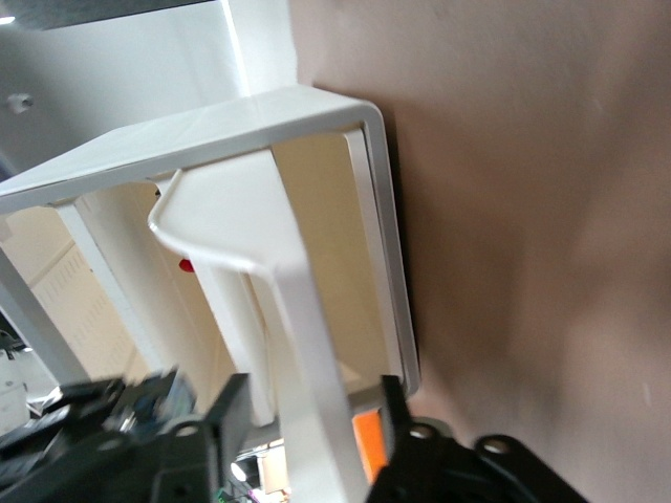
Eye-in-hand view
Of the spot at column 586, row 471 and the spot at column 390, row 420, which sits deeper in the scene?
The spot at column 586, row 471.
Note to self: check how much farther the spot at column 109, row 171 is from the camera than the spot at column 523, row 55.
12.4 cm.
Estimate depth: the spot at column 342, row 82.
40.6 cm.
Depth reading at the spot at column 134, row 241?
34.2 cm.
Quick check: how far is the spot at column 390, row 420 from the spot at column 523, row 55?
12.8 cm.
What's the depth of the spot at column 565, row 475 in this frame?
17.4 cm.
